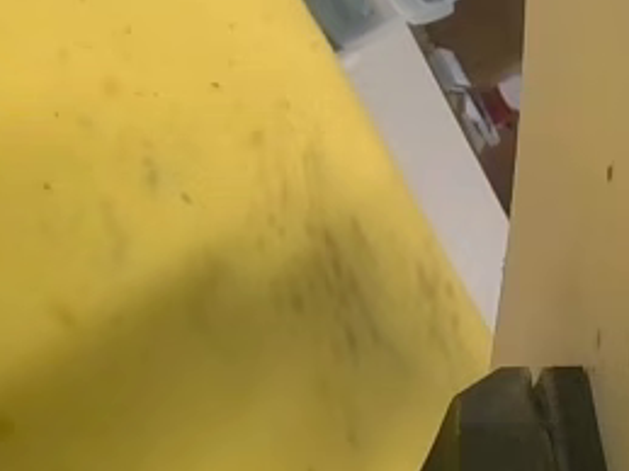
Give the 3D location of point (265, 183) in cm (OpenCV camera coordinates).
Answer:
(-1.5, -1.6, 32.4)

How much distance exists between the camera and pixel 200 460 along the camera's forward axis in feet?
0.739

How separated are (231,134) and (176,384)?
0.112 meters

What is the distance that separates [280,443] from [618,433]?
19.9cm

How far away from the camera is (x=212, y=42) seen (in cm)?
34.1

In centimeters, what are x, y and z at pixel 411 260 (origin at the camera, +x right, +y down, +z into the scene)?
(4.2, 1.1, 40.7)

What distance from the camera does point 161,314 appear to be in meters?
0.241

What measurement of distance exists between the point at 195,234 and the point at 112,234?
36 millimetres

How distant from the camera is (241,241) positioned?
0.961 ft

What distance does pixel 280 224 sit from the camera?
12.61 inches

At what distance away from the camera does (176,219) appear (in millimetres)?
267

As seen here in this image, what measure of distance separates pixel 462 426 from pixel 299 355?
0.216 metres

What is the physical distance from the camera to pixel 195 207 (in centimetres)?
28.0

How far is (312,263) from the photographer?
0.327 meters

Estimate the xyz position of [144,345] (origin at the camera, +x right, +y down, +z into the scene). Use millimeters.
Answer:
(-38, 26, 229)

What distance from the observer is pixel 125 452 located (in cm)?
20.5
